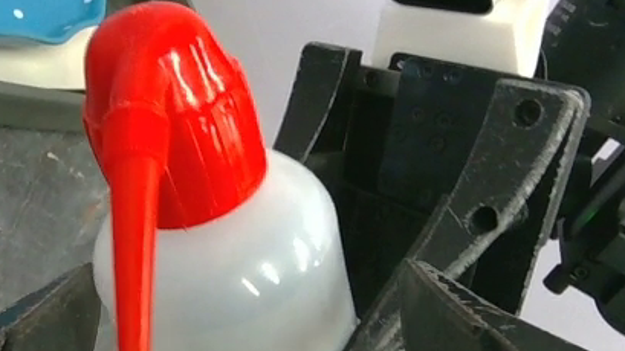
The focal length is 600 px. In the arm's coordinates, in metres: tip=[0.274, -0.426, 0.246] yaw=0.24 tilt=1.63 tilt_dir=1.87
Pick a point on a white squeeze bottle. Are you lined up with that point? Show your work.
White squeeze bottle: pixel (219, 249)
Spot straight below the gripper: (249, 280)
Offset right in the image: about -0.022 m
Offset up in the image: about -0.011 m, after correcting for the viewing angle (in raw pixels, the point is above the landing spot)
Image right, in the arm's axes = (cos(yaw), sin(yaw)) = (cos(0.24), sin(0.24)) = (0.971, 0.238)
Image up, in the arm's axes = (-sin(yaw), cos(yaw)) = (-0.238, 0.971)
Move = offset right * image right + offset up * image up = -0.022 * (0.971, 0.238) + (-0.011) * (-0.238, 0.971) = (-0.019, -0.016) m
Goal = tip + move = (0.274, -0.426) + (-0.019, -0.016) = (0.255, -0.442) m
Length of the move = sqrt((-0.019)^2 + (-0.016)^2) = 0.025 m
Lined up (within 0.02 m)? 0.025 >= 0.02, so no
